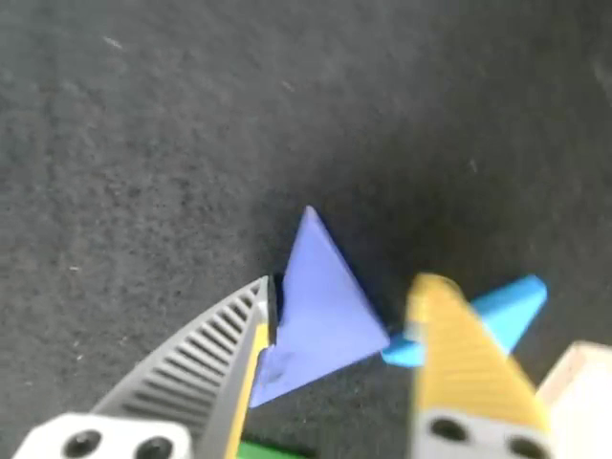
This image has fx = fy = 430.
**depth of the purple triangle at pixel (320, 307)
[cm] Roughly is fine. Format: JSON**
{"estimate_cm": 12}

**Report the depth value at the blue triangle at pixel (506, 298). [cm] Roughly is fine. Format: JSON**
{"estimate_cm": 12}

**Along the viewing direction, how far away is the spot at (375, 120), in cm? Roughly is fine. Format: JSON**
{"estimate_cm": 10}

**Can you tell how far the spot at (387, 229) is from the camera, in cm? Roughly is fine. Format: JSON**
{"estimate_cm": 11}

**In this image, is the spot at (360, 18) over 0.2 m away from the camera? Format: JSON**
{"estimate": false}

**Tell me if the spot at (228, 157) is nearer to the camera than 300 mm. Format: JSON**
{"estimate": true}

